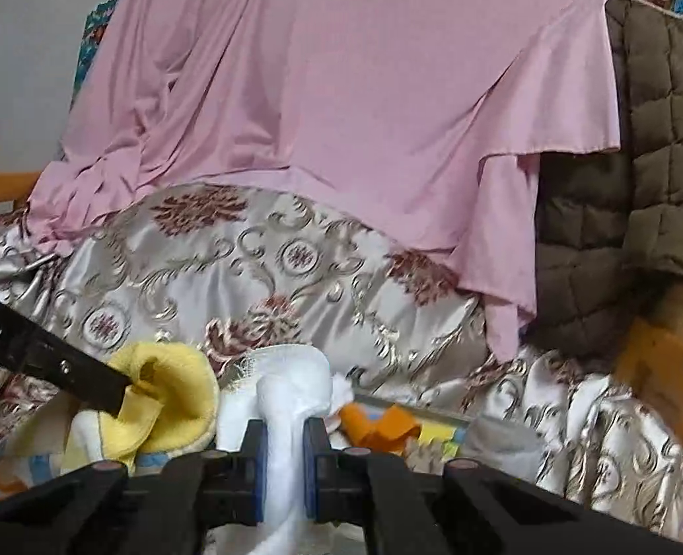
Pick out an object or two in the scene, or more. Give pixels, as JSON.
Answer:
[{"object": "white cloth", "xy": [285, 384]}]

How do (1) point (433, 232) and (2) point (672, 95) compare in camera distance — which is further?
(1) point (433, 232)

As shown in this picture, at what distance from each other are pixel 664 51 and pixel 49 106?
4.705ft

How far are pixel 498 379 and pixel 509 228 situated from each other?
0.763ft

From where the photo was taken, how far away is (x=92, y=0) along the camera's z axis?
108.0cm

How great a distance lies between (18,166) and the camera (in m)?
1.175

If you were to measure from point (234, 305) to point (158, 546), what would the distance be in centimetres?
58.3

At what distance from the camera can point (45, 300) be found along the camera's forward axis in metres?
0.531

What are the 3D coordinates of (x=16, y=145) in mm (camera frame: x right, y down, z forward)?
(-928, -410, 1165)

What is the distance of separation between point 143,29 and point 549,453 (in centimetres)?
119.7

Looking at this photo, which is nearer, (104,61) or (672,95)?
(672,95)

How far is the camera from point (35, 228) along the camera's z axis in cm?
73.5

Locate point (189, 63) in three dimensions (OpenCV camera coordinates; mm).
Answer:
(-339, -508, 1032)

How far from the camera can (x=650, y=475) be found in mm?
361

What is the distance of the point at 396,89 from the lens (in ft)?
3.314

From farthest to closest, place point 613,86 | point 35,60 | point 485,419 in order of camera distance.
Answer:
point 35,60, point 613,86, point 485,419

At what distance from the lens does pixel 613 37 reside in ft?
2.171

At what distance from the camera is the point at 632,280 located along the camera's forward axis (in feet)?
2.049
